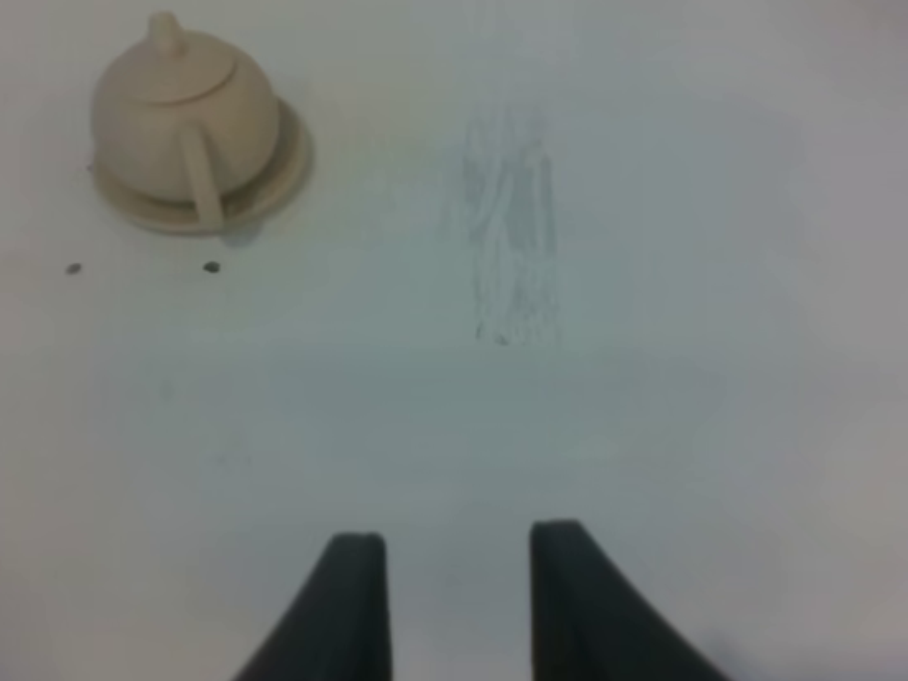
The teapot at <183, 120> is located 36 cm from the end effector's fingertips.
The grey scuff at <509, 239> is positioned to the gripper's right.
The camera's distance to the grey scuff at <509, 239> comes out to 48 cm.
